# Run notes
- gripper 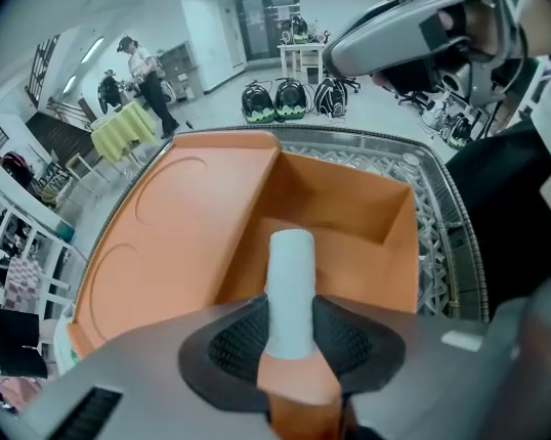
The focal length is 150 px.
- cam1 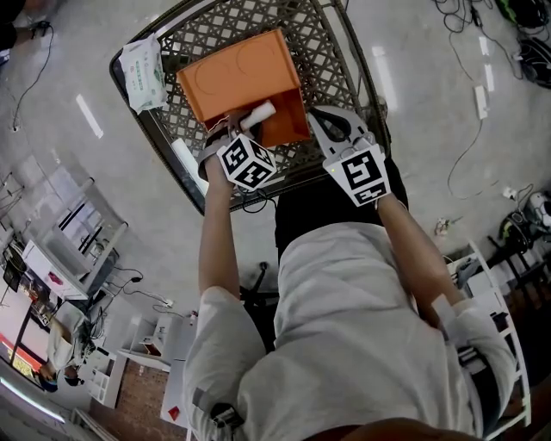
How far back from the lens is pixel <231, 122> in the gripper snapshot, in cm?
Seen from the camera, pixel <231, 122> in the gripper snapshot lies at a depth of 180.2 cm.
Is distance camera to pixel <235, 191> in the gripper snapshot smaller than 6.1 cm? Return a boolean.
false
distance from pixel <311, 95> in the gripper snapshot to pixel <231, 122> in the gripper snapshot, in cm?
Measured in 3D, the distance from pixel <311, 95> in the gripper snapshot to pixel <231, 122> in the gripper snapshot is 109.9 cm.
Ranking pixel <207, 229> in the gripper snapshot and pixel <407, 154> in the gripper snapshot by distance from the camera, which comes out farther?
Comparing how far pixel <207, 229> in the gripper snapshot and pixel <407, 154> in the gripper snapshot are from the camera, the farther is pixel <407, 154> in the gripper snapshot.
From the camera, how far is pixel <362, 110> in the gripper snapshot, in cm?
Pixel <362, 110> in the gripper snapshot sits 157.8 cm from the camera.
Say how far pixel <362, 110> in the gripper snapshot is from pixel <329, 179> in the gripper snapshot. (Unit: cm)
Between pixel <362, 110> in the gripper snapshot and pixel <329, 179> in the gripper snapshot, the distance is 225.0 cm.
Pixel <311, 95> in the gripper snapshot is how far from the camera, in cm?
The camera sees pixel <311, 95> in the gripper snapshot at a depth of 163.7 cm.
